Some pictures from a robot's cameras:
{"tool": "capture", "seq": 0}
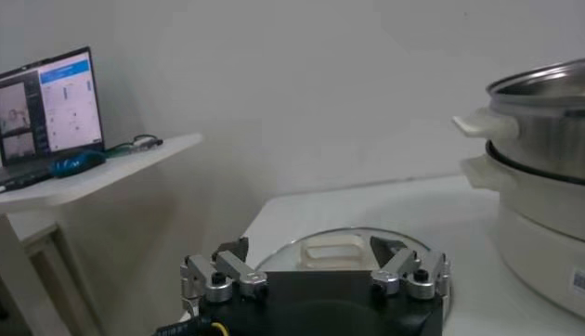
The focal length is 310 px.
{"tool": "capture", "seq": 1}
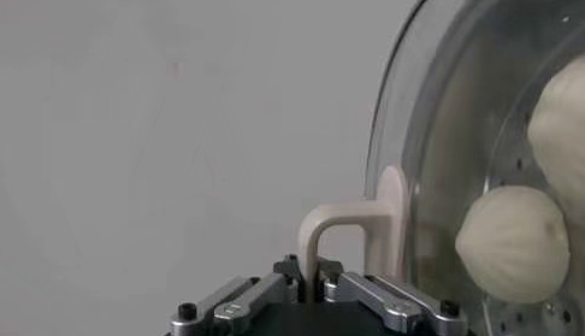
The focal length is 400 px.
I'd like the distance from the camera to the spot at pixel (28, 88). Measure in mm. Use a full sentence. The camera is separated from the spot at pixel (28, 88) by 500 millimetres.
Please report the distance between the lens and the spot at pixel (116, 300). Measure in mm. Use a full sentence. The depth at the spot at pixel (116, 300) is 544 millimetres.
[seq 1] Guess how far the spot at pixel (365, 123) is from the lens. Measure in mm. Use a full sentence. Along the camera's viewing axis, the spot at pixel (365, 123) is 523 millimetres out.
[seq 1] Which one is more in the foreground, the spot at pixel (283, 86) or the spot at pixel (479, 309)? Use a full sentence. The nearer to the camera, of the spot at pixel (283, 86) and the spot at pixel (479, 309), is the spot at pixel (479, 309).
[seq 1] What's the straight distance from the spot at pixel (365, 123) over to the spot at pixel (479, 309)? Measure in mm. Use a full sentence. Measured point to point, the spot at pixel (365, 123) and the spot at pixel (479, 309) are 277 millimetres apart.
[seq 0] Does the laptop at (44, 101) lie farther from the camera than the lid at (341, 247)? yes
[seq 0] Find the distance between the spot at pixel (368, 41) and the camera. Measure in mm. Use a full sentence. The distance from the camera to the spot at pixel (368, 41) is 637 millimetres.
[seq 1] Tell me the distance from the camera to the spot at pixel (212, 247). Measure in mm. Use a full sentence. The spot at pixel (212, 247) has a depth from the camera of 538 millimetres.
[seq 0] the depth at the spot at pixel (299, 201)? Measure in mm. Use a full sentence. The distance between the lens and the spot at pixel (299, 201) is 725 millimetres.
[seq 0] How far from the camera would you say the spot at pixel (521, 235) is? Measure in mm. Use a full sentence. As far as I can tell, the spot at pixel (521, 235) is 324 millimetres from the camera.
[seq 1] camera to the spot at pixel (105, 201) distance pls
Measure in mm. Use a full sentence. The depth at the spot at pixel (105, 201) is 525 millimetres.
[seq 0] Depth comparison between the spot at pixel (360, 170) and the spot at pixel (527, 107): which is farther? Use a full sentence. Comparing the spot at pixel (527, 107) and the spot at pixel (360, 170), the more distant object is the spot at pixel (360, 170).
